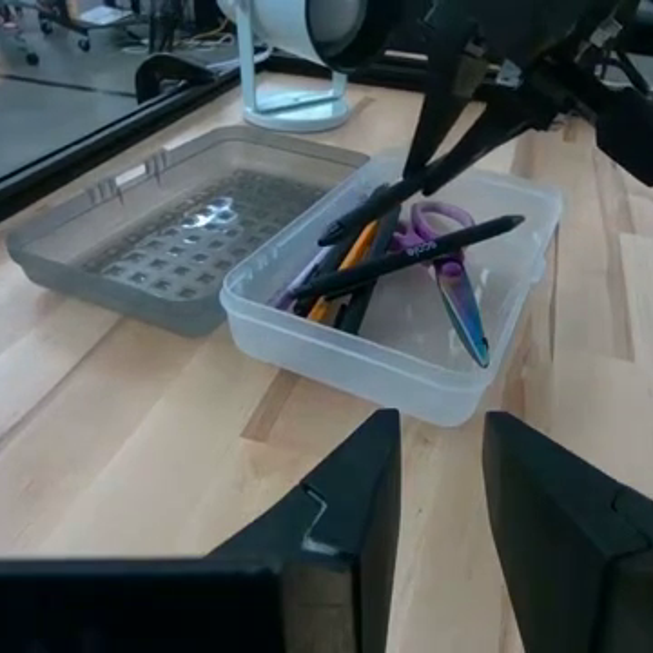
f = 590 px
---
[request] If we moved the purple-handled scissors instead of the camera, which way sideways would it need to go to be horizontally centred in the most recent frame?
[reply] Left
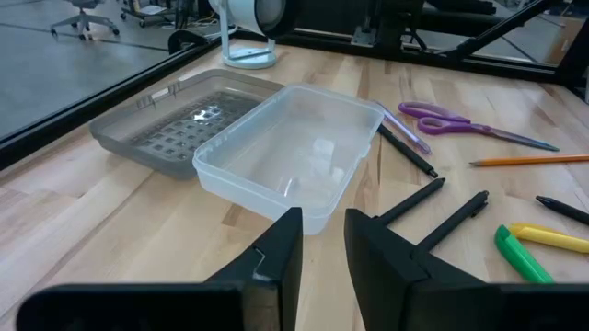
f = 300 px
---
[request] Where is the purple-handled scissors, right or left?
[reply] Right
